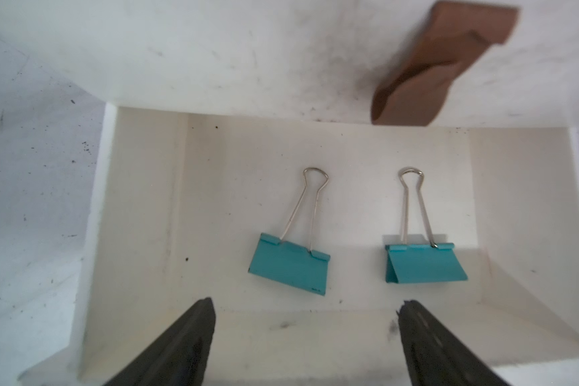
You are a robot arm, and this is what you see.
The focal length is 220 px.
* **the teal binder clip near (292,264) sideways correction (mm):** left by 13
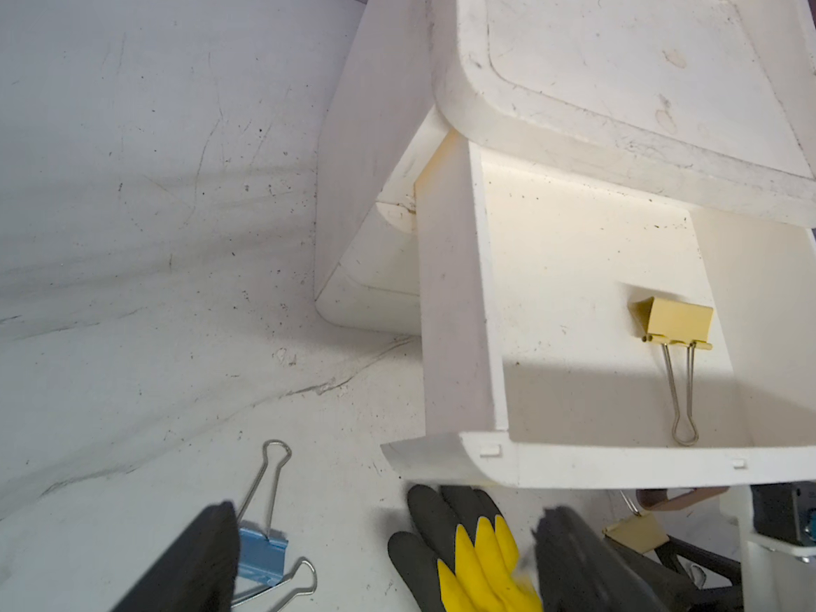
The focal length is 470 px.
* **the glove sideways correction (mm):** right by 42
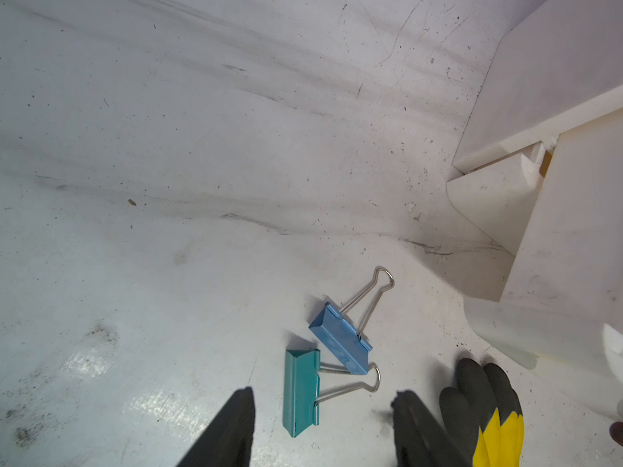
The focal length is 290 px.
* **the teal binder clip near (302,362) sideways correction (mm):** left by 19
